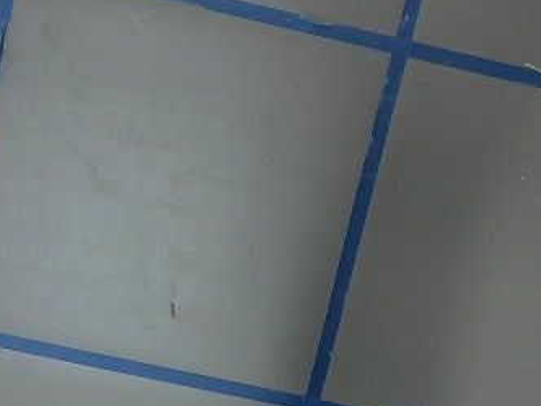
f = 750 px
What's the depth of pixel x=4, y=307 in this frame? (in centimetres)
about 48.8 centimetres
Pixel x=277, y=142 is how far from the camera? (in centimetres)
about 47.1 centimetres
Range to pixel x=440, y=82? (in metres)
about 0.465 metres
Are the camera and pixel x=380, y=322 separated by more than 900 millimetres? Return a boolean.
false
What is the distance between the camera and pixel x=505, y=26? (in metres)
about 0.460 metres
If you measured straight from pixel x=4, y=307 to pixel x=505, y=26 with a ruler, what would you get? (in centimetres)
about 36.2 centimetres
